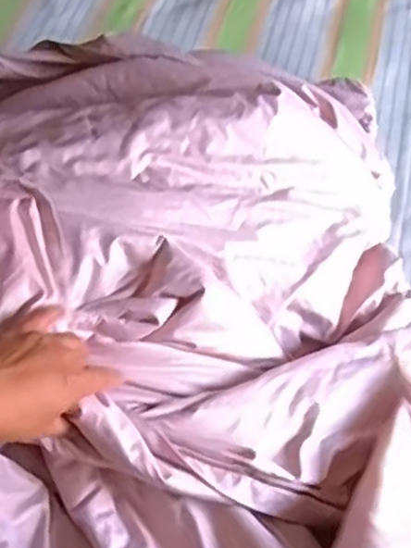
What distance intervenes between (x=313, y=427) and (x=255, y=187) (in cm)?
27.5

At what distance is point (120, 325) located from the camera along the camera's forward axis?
62.9 cm

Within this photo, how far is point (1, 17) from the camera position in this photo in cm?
128.7

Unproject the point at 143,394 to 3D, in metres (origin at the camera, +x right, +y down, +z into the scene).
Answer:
(-0.054, 0.106, 0.625)

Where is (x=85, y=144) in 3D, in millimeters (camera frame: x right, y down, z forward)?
(-121, -129, 736)

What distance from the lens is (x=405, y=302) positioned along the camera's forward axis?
843 millimetres

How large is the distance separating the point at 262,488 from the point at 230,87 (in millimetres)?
454

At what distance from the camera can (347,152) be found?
902 mm

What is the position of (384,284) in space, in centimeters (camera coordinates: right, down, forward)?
(20.6, 1.4, 84.1)

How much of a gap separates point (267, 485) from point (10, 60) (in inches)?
25.00

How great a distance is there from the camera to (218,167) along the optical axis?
77.8 cm

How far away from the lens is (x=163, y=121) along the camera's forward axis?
0.768m

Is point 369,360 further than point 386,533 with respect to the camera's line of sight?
Yes

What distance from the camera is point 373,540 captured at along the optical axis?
1.848ft

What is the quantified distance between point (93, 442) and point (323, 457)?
21.7 centimetres

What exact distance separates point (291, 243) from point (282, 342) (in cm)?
11.5

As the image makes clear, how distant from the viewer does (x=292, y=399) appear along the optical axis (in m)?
0.655

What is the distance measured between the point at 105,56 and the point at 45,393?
1.751ft

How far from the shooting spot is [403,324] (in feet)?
2.710
